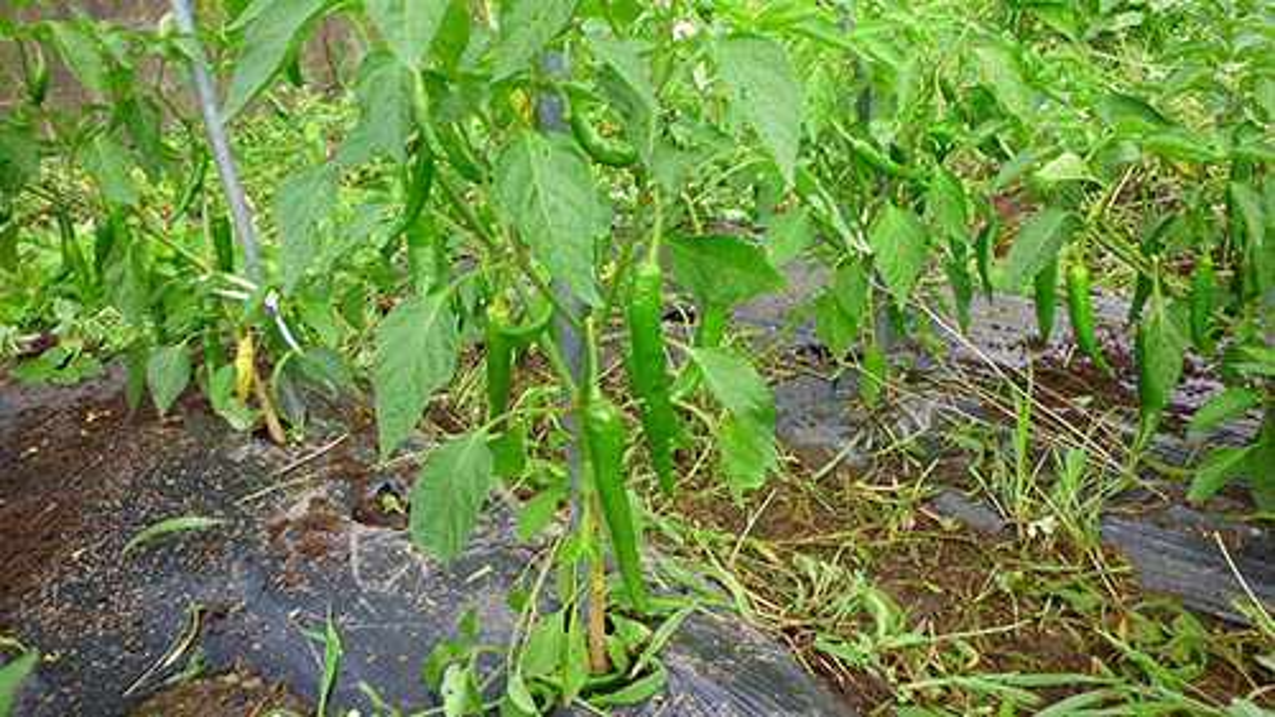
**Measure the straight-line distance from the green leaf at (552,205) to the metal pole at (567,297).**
16.5cm

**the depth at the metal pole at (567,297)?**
63.1cm

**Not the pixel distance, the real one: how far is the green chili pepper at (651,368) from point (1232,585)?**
60.6cm

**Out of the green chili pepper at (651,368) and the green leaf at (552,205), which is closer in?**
The green leaf

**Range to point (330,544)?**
86.7cm

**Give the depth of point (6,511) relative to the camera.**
91.1cm

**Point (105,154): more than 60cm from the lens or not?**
Yep

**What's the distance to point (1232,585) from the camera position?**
88.4cm

